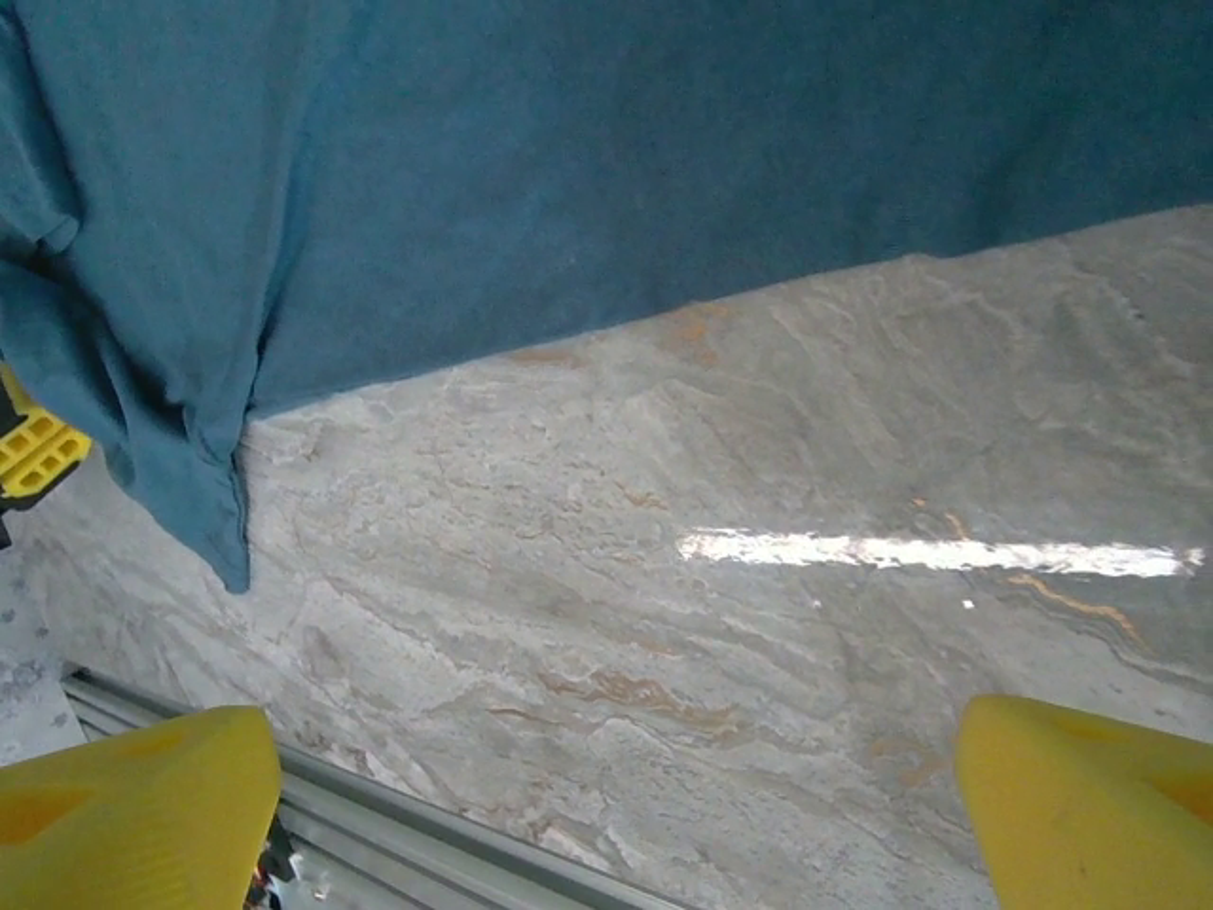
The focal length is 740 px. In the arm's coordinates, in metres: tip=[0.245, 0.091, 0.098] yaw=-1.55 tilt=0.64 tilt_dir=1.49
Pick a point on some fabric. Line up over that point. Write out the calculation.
Fabric: at (271, 207)
Where the gripper would land: (854, 493)
Gap right in the picture ≈ -0.193 m
Gap up in the picture ≈ 0.055 m
Picture right, in the arm's axes = (cos(yaw), sin(yaw)) = (cos(-1.55), sin(-1.55)) = (0.021, -1.000)
Picture up, in the arm's axes = (-sin(yaw), cos(yaw)) = (1.000, 0.021)
Move = gap right × picture right + gap up × picture up = -0.193 × (0.021, -1.000) + 0.055 × (1.000, 0.021) = (0.051, 0.194) m
Goal = tip + move = (0.245, 0.091) + (0.051, 0.194) = (0.296, 0.285) m
Length of the move = √(0.051² + 0.194²) = 0.201 m
Already lined up (within 0.02 m)? 0.201 ≥ 0.02, so no
